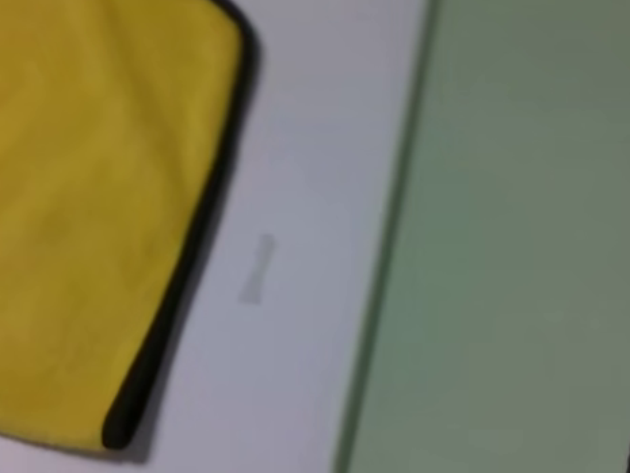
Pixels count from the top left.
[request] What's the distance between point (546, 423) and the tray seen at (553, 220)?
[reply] ~113 millimeters
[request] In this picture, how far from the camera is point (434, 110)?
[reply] ~486 millimeters
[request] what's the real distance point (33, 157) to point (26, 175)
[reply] ~11 millimeters
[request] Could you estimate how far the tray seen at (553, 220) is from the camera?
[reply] ~465 millimeters
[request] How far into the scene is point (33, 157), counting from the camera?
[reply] ~454 millimeters
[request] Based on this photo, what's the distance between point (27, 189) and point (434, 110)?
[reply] ~234 millimeters
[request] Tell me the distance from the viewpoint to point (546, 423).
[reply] ~422 millimeters
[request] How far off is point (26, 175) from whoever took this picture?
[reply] ~449 millimeters
